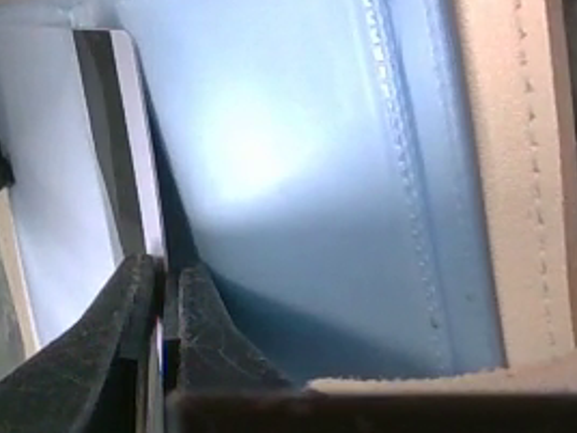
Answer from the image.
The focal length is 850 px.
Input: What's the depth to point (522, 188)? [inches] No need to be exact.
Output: 4 inches.
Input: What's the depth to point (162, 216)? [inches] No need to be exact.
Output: 6 inches.
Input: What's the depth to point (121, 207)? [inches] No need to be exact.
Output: 6 inches.
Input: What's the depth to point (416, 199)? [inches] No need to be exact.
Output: 4 inches.
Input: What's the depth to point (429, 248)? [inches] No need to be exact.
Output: 4 inches.
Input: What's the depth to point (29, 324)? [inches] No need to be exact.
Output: 9 inches.
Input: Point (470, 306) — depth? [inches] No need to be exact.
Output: 4 inches.
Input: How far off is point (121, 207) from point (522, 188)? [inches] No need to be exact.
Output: 3 inches.
